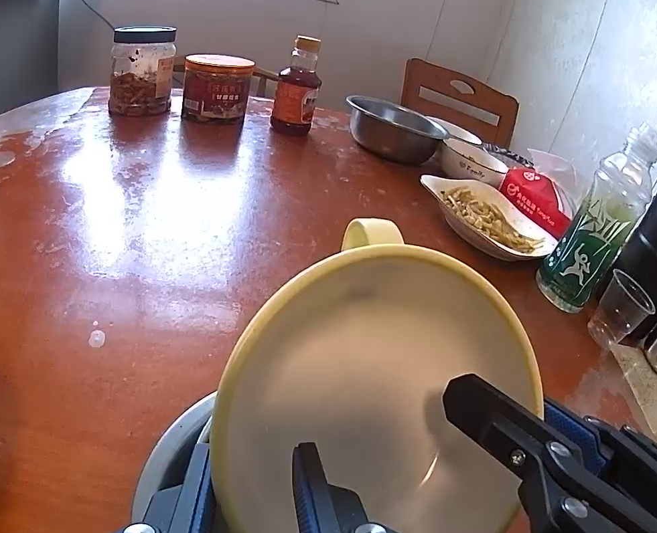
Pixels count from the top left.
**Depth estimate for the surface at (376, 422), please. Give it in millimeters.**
The camera is 141 millimeters from the surface at (376, 422).

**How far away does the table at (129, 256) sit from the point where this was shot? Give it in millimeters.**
Close to 288 millimeters.

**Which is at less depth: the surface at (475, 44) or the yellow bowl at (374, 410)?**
The yellow bowl at (374, 410) is the nearer one.

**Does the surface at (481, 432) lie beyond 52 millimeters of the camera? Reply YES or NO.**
YES.

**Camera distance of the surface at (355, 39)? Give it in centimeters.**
Somewhere near 130.2 centimeters.

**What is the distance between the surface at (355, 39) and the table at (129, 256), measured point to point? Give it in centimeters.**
roughly 132.2 centimeters

